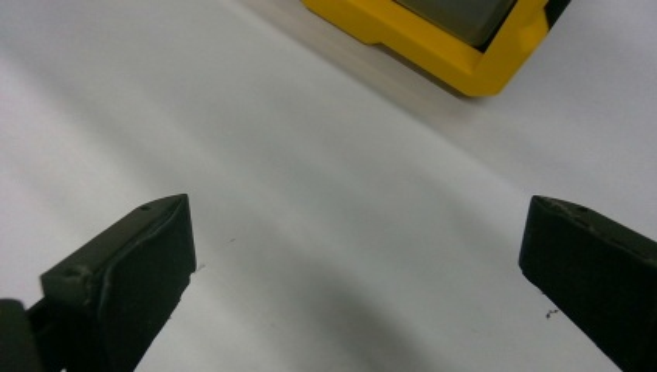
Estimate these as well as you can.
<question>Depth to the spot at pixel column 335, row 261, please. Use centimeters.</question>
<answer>15.8</answer>
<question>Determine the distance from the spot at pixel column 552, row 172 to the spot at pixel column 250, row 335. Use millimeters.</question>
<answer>172</answer>
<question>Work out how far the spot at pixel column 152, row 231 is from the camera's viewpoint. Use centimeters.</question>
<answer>7.0</answer>
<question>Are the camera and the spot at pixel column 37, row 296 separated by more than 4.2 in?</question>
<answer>yes</answer>
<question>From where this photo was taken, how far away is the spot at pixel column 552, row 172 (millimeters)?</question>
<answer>177</answer>
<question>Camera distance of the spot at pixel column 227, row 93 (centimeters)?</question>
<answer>19.0</answer>
